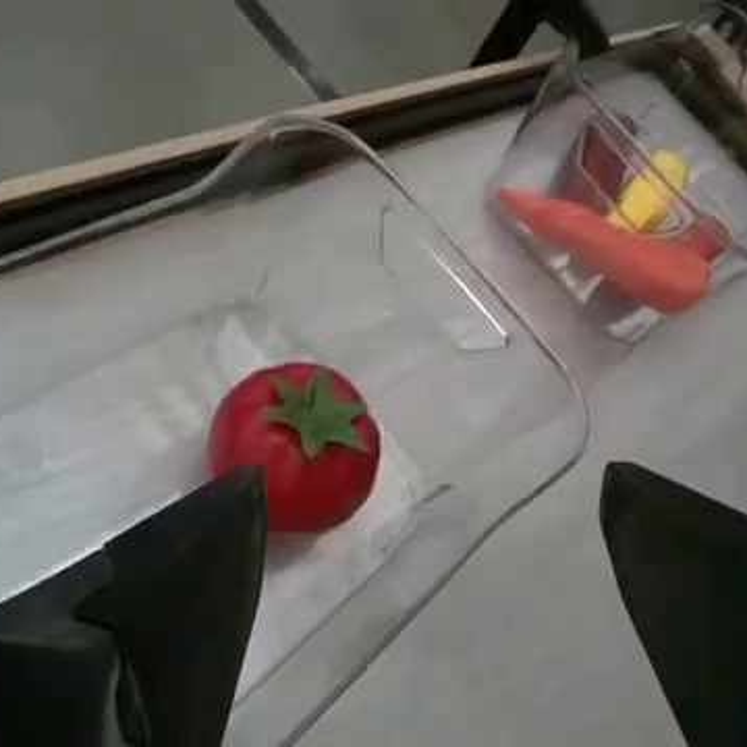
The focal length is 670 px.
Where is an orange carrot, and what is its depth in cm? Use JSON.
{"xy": [619, 233], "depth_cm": 41.9}
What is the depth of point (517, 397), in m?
0.387
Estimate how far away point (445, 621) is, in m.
0.306
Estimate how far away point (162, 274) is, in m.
0.334
